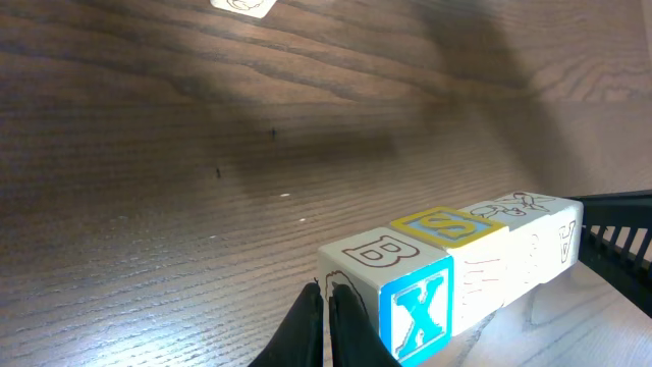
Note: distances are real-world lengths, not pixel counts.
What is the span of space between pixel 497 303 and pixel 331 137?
0.421 feet

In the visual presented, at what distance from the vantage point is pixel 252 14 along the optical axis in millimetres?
180

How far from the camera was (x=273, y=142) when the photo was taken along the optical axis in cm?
18.4

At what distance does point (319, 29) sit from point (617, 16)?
0.605m

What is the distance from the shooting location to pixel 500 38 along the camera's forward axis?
32.7 cm

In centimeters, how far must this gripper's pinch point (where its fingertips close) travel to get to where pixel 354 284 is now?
1.2

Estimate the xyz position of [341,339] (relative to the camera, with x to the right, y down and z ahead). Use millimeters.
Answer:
(3, 30, 64)

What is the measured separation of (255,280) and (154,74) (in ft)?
0.366

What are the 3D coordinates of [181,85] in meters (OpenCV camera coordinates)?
(-0.071, -0.048, 0.160)

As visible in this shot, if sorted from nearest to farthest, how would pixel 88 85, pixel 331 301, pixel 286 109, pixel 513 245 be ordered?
pixel 331 301, pixel 513 245, pixel 88 85, pixel 286 109

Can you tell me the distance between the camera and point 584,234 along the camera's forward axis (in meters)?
0.150

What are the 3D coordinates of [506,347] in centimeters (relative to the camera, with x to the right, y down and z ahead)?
(15.9, 14.5, 29.1)

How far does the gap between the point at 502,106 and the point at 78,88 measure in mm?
329

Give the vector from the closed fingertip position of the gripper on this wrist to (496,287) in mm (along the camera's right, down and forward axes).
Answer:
(58, 2, 17)

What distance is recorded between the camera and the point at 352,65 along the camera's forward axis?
0.719 feet

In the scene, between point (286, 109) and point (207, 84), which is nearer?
point (207, 84)

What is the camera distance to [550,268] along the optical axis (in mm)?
135

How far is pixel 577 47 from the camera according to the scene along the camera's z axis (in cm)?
43.3

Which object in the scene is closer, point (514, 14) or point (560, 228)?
point (560, 228)

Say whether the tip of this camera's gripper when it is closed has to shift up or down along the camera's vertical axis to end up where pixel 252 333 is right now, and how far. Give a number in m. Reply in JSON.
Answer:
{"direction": "down", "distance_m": 0.043}

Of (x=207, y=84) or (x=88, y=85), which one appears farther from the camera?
(x=207, y=84)

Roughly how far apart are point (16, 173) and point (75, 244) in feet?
0.110

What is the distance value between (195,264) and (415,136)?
0.569 ft

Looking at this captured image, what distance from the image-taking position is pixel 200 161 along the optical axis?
162mm

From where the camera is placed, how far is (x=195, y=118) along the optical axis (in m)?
0.162

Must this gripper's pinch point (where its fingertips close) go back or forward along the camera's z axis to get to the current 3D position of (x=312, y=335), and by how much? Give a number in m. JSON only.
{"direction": "back", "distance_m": 0.028}

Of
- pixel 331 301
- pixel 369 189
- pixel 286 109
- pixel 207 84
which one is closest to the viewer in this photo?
pixel 331 301
